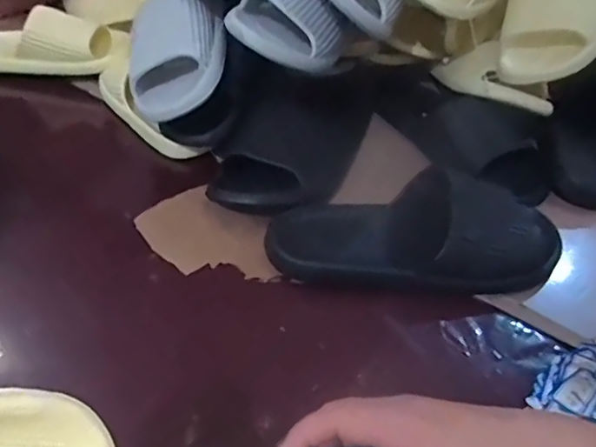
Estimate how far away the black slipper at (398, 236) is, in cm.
50.7
